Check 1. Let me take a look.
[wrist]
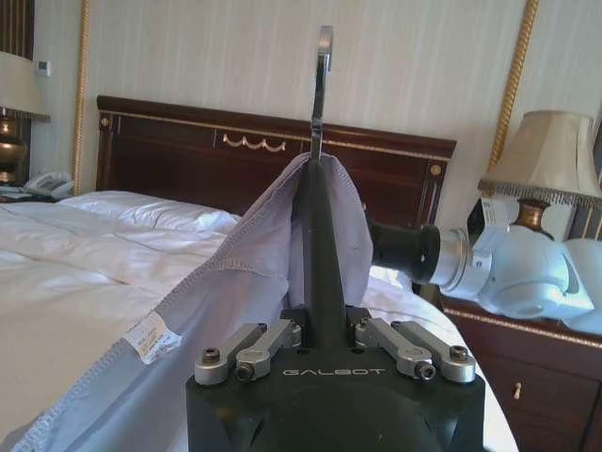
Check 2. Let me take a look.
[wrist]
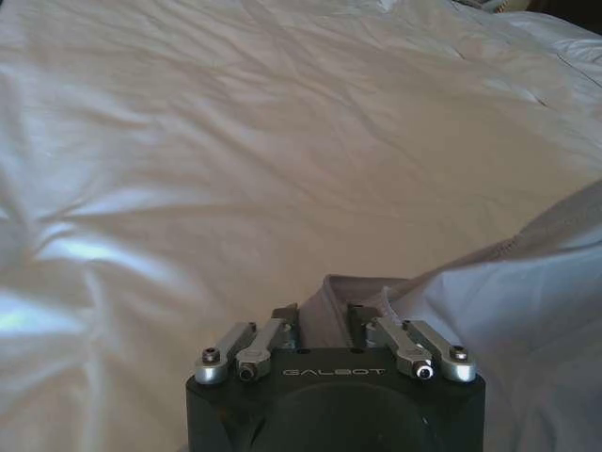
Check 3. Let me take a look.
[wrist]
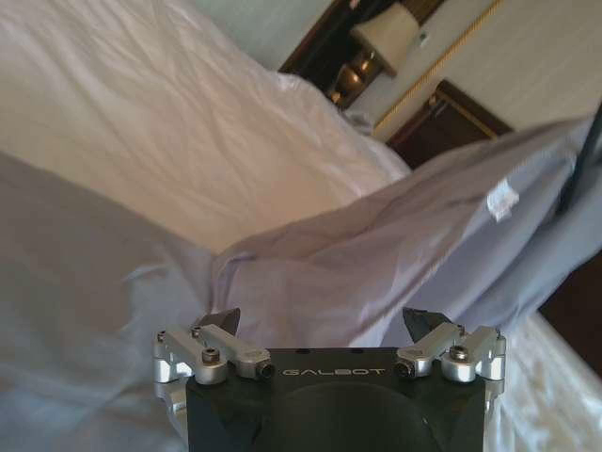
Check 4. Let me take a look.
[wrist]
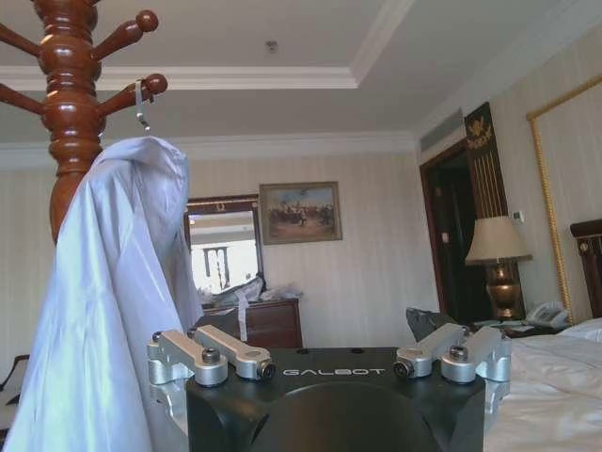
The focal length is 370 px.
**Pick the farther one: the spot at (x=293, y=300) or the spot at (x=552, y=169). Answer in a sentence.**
The farther one is the spot at (x=293, y=300).

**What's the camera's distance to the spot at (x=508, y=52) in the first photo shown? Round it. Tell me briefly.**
Somewhere near 165 centimeters.

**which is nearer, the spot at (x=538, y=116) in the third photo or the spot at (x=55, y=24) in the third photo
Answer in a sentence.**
I'd say the spot at (x=55, y=24) in the third photo.

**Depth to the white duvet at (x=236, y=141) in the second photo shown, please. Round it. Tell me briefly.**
Roughly 42 centimeters from the viewpoint.

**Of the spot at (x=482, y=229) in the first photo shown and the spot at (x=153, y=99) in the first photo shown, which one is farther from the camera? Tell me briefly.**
The spot at (x=153, y=99) in the first photo shown.

